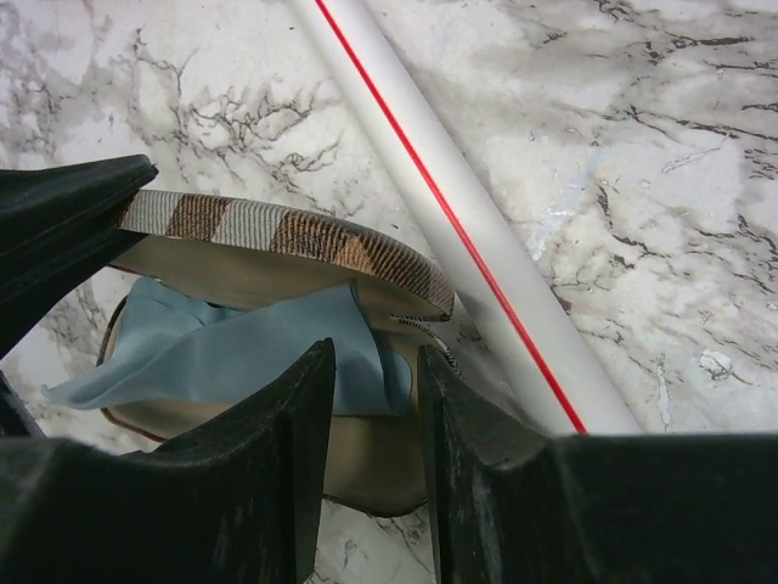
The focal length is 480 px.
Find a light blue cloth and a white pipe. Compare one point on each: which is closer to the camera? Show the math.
Light blue cloth: at (187, 349), depth ≈ 17.4 cm
White pipe: at (563, 388), depth ≈ 12.6 cm
Depths: 12.6 < 17.4
Closer to the camera: white pipe
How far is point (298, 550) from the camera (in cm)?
9.8
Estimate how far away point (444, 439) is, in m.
0.084
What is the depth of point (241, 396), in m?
0.170
